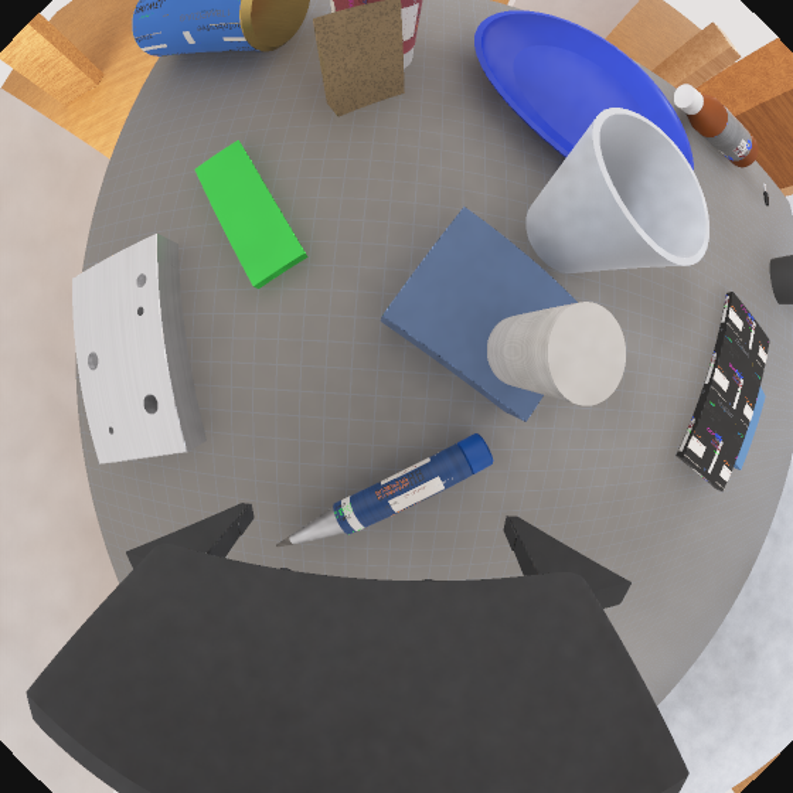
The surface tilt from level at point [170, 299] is 90°.
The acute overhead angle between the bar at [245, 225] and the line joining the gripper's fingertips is 58°.
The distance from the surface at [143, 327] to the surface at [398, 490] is 14.9 cm.
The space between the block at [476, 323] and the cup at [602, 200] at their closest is 1.5 cm.
